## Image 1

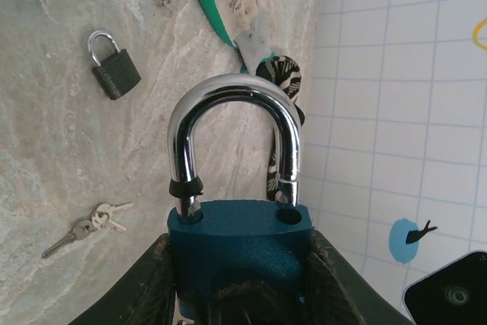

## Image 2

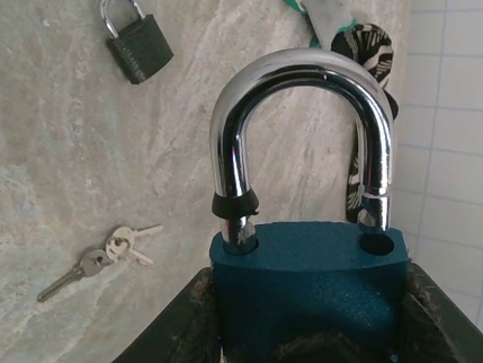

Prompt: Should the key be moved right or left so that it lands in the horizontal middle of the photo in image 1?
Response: Right.

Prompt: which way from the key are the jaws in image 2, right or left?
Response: Right.

